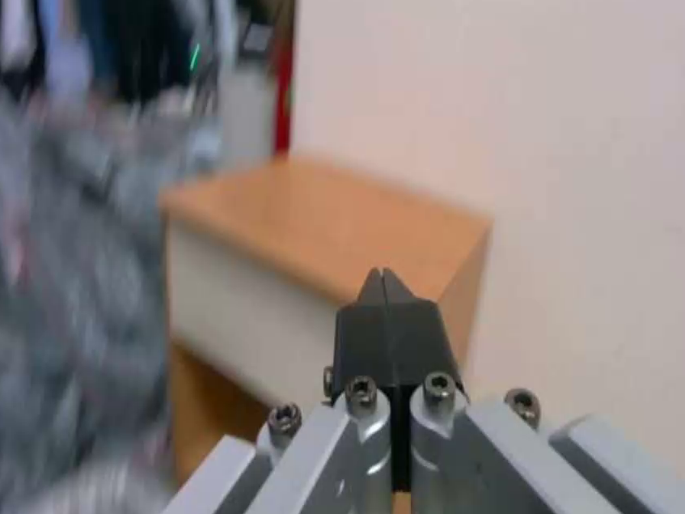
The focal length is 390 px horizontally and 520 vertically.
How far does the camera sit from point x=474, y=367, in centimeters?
73.7 cm
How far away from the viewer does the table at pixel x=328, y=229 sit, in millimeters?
512 mm
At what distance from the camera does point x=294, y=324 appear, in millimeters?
472 mm
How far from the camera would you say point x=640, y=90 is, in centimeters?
50.8 cm
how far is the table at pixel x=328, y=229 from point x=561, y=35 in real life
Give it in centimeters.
38.6 cm
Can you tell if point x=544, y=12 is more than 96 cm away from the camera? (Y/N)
N
